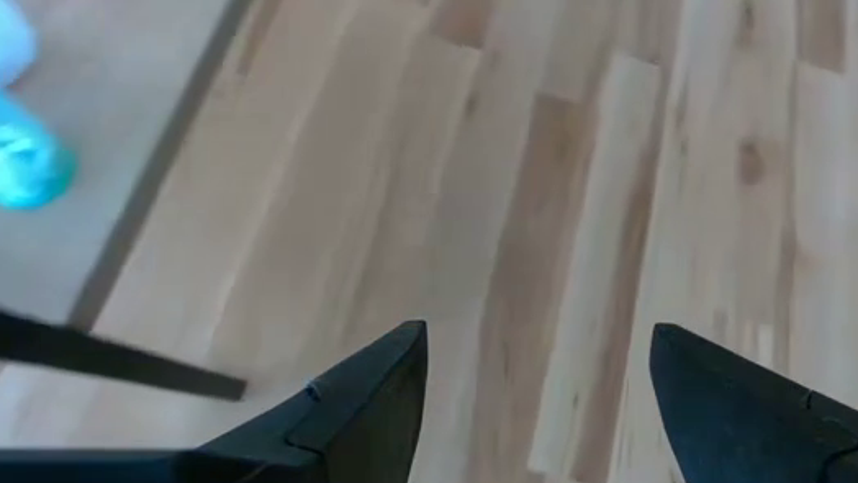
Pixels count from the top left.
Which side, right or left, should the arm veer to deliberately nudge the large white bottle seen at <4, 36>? left
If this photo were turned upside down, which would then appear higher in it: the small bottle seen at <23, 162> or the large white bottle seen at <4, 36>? the small bottle
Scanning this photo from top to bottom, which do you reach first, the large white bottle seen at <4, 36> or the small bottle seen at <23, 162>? the large white bottle
